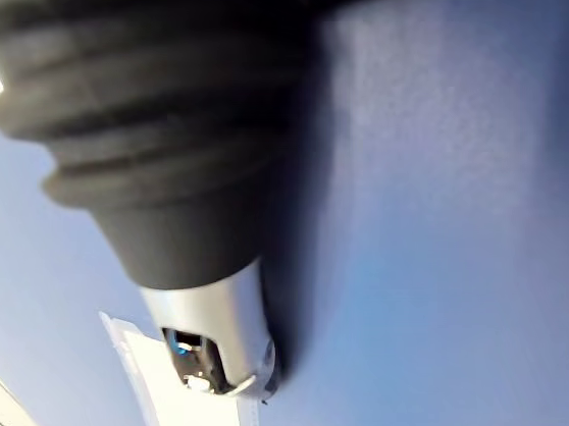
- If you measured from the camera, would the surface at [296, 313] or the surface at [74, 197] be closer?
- The surface at [74, 197].
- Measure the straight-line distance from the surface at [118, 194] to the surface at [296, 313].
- ~6.4 cm.
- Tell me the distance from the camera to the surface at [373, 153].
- ~7.4 cm.
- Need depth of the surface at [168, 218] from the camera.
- ~6.6 cm.
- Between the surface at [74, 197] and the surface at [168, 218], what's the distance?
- ~1.9 cm.
